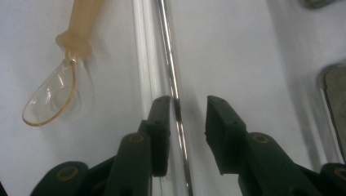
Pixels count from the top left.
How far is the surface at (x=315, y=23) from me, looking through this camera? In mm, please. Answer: 124 mm
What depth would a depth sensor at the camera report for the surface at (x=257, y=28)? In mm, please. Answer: 123 mm
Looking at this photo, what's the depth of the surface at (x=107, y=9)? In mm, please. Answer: 117 mm
